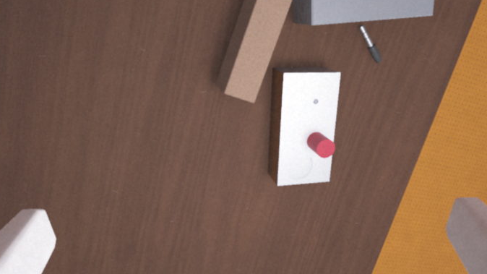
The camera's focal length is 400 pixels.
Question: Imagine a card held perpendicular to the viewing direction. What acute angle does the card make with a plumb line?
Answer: 67 degrees

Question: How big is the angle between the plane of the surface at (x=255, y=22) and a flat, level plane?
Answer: 0 degrees

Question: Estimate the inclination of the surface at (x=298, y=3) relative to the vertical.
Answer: 0 degrees

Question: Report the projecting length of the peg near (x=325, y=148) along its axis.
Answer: 0.03 m

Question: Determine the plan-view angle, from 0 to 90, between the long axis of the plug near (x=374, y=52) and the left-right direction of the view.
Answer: 55 degrees

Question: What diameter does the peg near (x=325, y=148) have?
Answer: 0.02 m

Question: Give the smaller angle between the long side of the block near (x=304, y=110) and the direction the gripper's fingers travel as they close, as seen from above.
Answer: 87 degrees

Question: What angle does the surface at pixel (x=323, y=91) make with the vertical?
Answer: 90 degrees

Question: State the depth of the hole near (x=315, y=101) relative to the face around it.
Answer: 0.01 m

